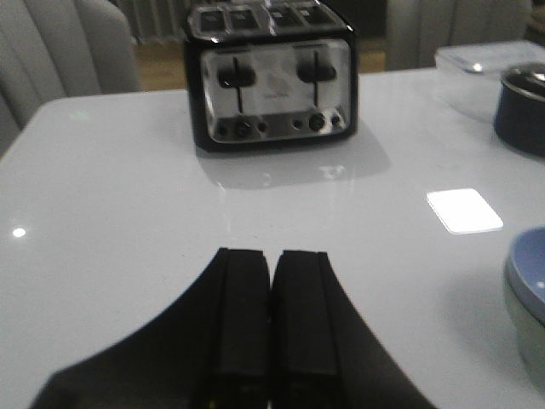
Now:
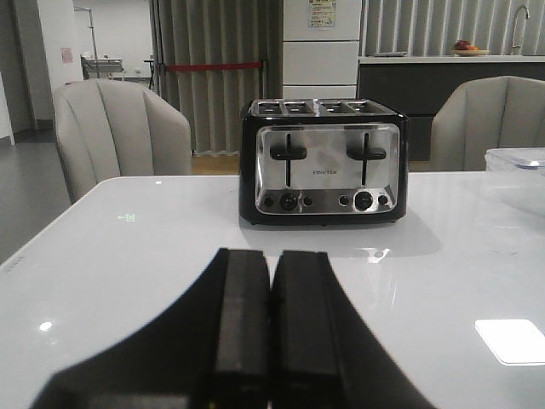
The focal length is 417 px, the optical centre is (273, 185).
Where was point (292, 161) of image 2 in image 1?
[241, 87]
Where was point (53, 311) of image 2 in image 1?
[20, 269]
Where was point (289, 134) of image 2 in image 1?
[235, 57]
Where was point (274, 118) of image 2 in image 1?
[218, 38]
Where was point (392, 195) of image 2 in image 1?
[344, 115]
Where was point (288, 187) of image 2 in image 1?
[240, 113]
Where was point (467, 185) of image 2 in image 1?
[419, 86]
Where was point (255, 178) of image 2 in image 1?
[205, 107]
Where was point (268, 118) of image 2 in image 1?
[211, 40]
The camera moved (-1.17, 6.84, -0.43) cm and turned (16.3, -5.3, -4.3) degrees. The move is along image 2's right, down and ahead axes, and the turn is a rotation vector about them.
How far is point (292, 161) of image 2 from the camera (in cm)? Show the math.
In image 1: (241, 87)
Lens distortion: small
Corrected for the turn = (241, 87) rotated by (-16.3, 5.3, 4.3) degrees = (283, 207)
Parallax in y = 207 - 161 = 46 px
Pixels from centre = 207 - 185 = 22 px
Depth = (focal length · move down - pixels from centre · move ahead) / parallax = (417 · 6.84 - 22 · (-0.43)) / 46 = (2852.28 - (-9.46)) / 46 = 2861.74 / 46 = 62.2 cm
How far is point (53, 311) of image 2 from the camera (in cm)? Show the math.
In image 1: (20, 269)
Lens distortion: small
Corrected for the turn = (20, 269) rotated by (-16.3, 5.3, 4.3) degrees = (39, 376)
Parallax in y = 376 - 311 = 65 px
Pixels from centre = 376 - 185 = 191 px
Depth = (focal length · move down - pixels from centre · move ahead) / parallax = (417 · 6.84 - 191 · (-0.43)) / 65 = (2852.28 - (-82.13)) / 65 = 2934.41 / 65 = 45.1 cm
